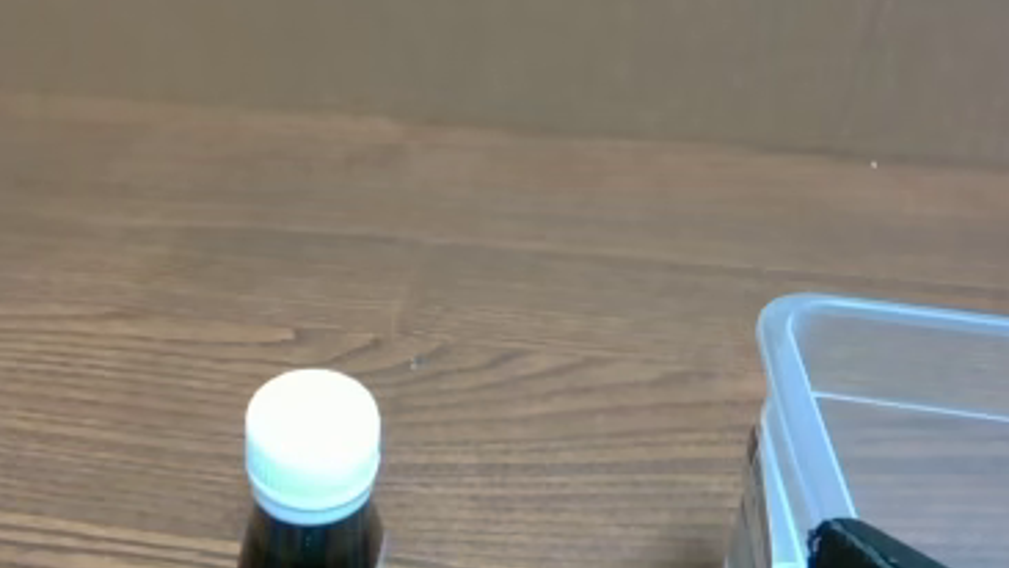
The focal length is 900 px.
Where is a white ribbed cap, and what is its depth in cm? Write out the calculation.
Position in the image: (310, 412)
Opposite edges: (312, 370), (312, 525)
Size in the image = 525 - 370 = 155 px
Actual size ~ 3.5 cm
Depth = focal length * actual size / size in the image = 900 * 3.5 / 155 = 20.3 cm
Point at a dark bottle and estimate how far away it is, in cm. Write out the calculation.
Position in the image: (310, 550)
Opposite edges: (243, 548), (381, 548)
Size in the image = 381 - 243 = 138 px
Actual size ~ 3.0 cm
Depth = focal length * actual size / size in the image = 900 * 3.0 / 138 = 19.6 cm
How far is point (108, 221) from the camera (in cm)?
48.0
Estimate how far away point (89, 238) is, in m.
0.465
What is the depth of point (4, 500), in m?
0.312
